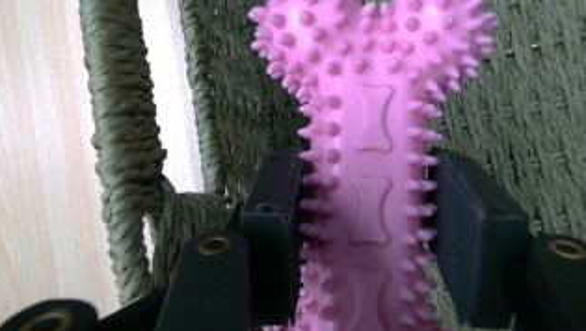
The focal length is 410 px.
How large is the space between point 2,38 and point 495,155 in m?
0.284

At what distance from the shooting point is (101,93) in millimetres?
88

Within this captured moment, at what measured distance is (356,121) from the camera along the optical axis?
7.7 centimetres

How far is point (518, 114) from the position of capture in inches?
6.70

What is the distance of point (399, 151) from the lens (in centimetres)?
7.6

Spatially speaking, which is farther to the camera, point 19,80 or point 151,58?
point 19,80

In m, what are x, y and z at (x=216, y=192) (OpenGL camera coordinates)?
(-0.024, -0.008, -0.132)

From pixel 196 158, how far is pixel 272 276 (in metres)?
0.154

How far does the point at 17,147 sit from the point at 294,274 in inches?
9.34

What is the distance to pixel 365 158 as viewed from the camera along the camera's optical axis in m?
0.076

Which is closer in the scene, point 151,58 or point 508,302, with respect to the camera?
point 508,302

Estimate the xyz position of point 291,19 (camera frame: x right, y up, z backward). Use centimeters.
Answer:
(0.0, 2.9, -8.0)

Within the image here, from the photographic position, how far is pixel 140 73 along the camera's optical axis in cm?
9.8

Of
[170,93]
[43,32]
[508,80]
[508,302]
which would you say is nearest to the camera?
[508,302]

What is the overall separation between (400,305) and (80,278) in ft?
0.698

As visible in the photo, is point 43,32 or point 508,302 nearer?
point 508,302

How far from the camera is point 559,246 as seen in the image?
0.063 m

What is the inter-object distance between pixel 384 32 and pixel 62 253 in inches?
9.04

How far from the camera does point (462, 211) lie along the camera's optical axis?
0.238 ft

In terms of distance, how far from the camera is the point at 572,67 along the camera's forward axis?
0.164 m

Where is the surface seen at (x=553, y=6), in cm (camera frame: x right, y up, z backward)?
(11.6, 7.1, -16.7)

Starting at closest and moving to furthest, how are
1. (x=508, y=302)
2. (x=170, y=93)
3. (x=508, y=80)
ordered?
(x=508, y=302), (x=508, y=80), (x=170, y=93)

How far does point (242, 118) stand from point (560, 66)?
0.140 meters
